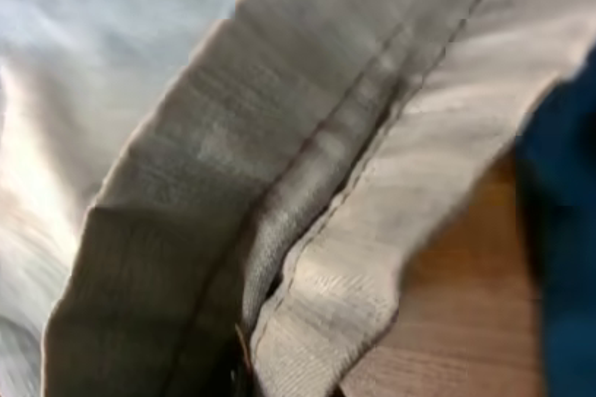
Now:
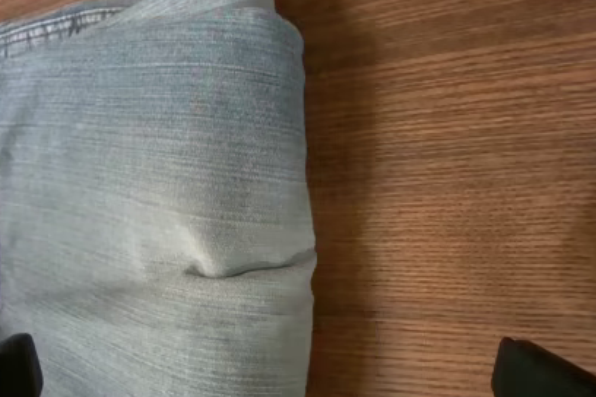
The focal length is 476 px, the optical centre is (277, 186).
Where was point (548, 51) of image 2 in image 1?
out of view
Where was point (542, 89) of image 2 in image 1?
out of view
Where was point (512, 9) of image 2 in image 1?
out of view
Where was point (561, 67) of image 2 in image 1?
out of view
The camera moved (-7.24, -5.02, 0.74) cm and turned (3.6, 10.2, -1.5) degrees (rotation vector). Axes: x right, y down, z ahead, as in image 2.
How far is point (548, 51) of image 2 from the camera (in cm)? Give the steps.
Same point in image 1: out of view, so can't triangulate
Depth by eye ≈ 16.0 cm
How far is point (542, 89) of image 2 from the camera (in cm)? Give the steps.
Same point in image 1: out of view, so can't triangulate
Depth by eye ≈ 16.1 cm
